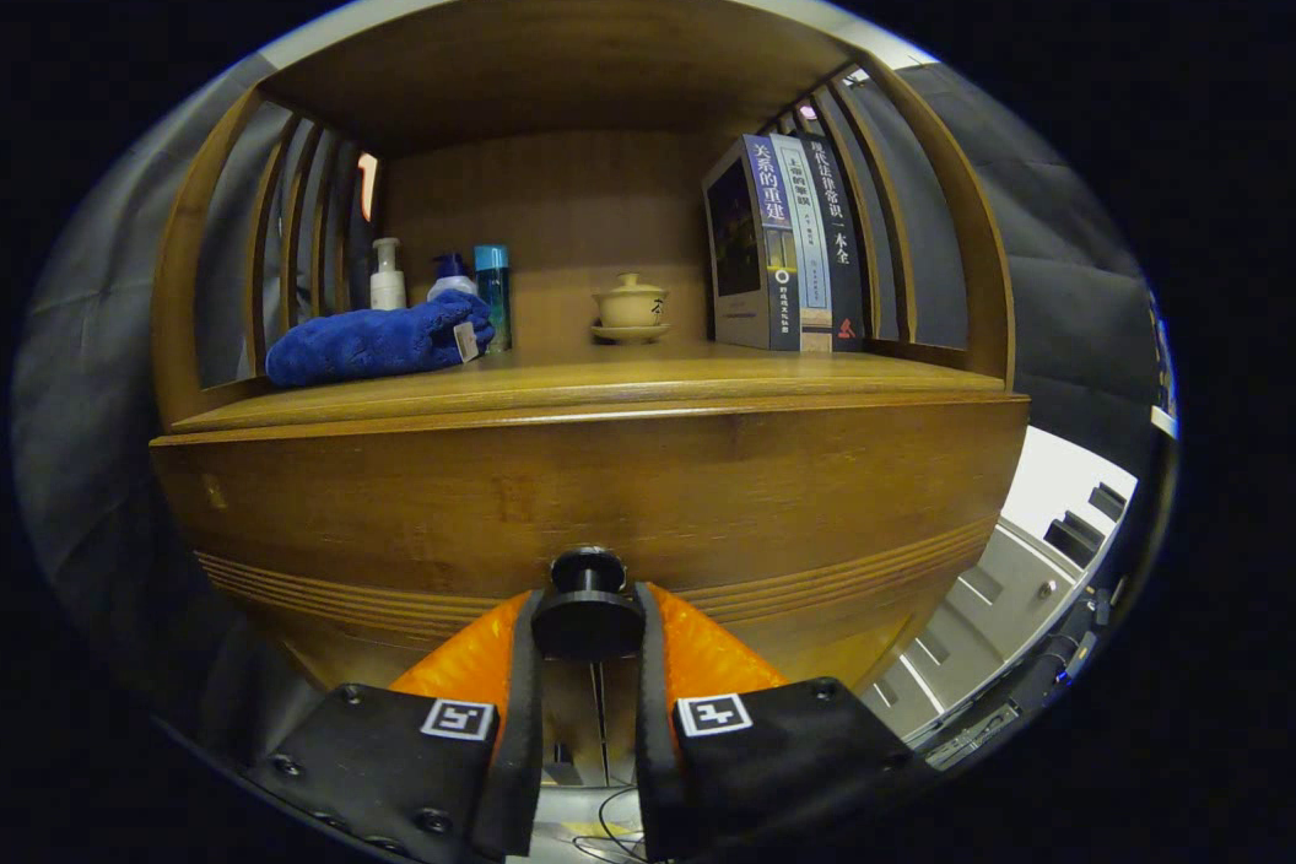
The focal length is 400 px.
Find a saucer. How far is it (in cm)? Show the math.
Pixel: (626, 334)
Edge pixels: (596, 335), (664, 332)
Apparent span = √((664 - 596)² + (335 - 332)²) = 68 px
Physical span ≈ 7.4 cm
Depth = focal length × physical span / apparent span = 400 × 7.4 / 68 = 43.5 cm
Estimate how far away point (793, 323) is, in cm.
29.7
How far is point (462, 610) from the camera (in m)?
0.171
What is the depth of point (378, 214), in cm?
41.9
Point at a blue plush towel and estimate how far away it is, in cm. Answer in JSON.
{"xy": [370, 343], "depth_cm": 25.0}
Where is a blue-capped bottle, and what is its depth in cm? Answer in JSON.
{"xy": [490, 254], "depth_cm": 40.6}
